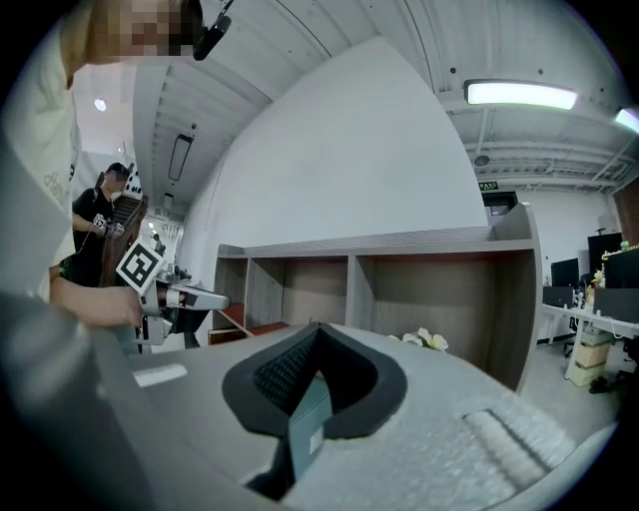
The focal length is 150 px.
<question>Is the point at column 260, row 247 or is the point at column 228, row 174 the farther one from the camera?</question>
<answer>point at column 228, row 174</answer>
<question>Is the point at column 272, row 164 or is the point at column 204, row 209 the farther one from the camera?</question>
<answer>point at column 204, row 209</answer>
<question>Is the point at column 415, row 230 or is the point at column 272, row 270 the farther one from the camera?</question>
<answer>point at column 272, row 270</answer>
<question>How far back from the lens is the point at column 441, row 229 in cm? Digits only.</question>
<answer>25.6</answer>
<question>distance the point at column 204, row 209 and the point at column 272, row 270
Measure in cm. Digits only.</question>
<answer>192.6</answer>
